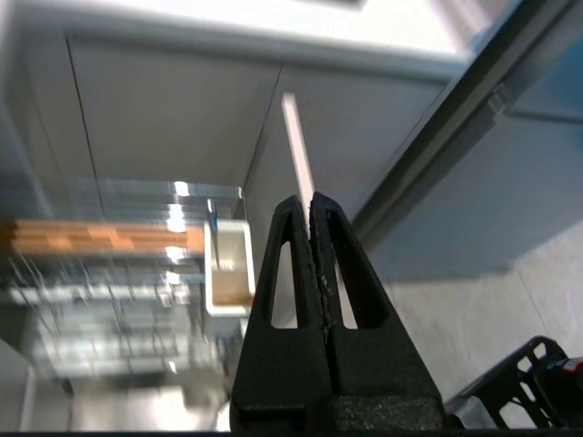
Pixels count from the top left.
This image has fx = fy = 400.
> So which is further, pixel (x=364, y=74) or pixel (x=395, y=127)?
A) pixel (x=395, y=127)
B) pixel (x=364, y=74)
A
> So which is further, pixel (x=177, y=255) or pixel (x=567, y=274)?
A) pixel (x=567, y=274)
B) pixel (x=177, y=255)
A
> So which is further, pixel (x=466, y=312) or pixel (x=110, y=133)?
A) pixel (x=466, y=312)
B) pixel (x=110, y=133)
A
> So how far away from us is pixel (x=300, y=70) in this picture?
A) 40.0 centimeters
B) 24.1 centimeters
C) 110.9 centimeters
D) 66.7 centimeters
D
> how far pixel (x=110, y=133) from pixel (x=364, y=74)
A) 26.1 centimeters
B) 47.2 centimeters
B
> I want to know how far pixel (x=395, y=127) is from pixel (x=177, y=255).
A) 34.2 centimeters
B) 14.7 centimeters
C) 22.4 centimeters
D) 52.1 centimeters
D
